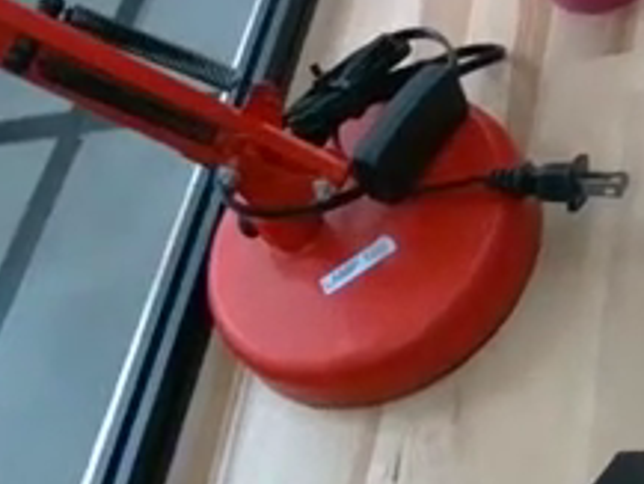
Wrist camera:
How far away from the viewer does pixel x=78, y=283 sit? Round it.
195 centimeters
How far away from the viewer does pixel x=235, y=423 sit? Round it.
42 centimeters
How far away from the viewer does pixel x=16, y=218 sit? Round it.
217 centimeters
How far away from the viewer does pixel x=408, y=449 sit? Round it.
37 centimeters
How far away from the viewer does pixel x=197, y=387 sit? Round it.
44 centimeters
How far away from the viewer does pixel x=473, y=316 sit? Round it.
37 centimeters
